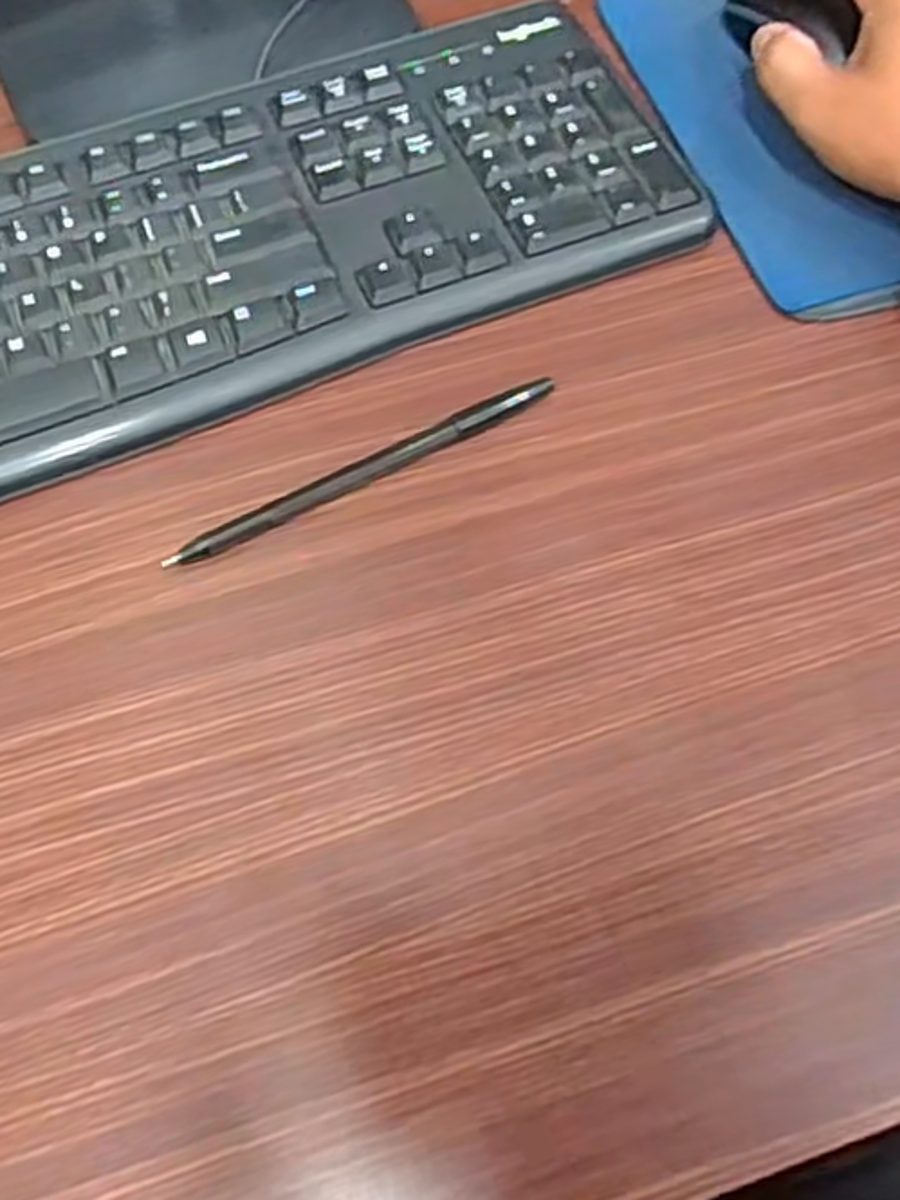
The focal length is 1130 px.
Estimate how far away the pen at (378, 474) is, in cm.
39.8
